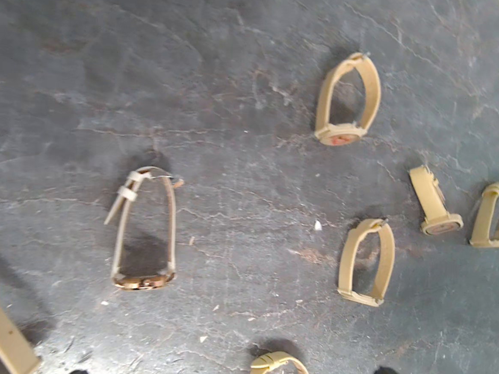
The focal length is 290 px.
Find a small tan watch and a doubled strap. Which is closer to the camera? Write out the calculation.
Small tan watch: pixel (267, 363), depth ≈ 25.2 cm
Doubled strap: pixel (150, 172), depth ≈ 17.5 cm
Depths: 17.5 < 25.2
Closer: doubled strap
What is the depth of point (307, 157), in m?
0.267
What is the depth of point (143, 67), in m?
0.158
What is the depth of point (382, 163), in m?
0.293
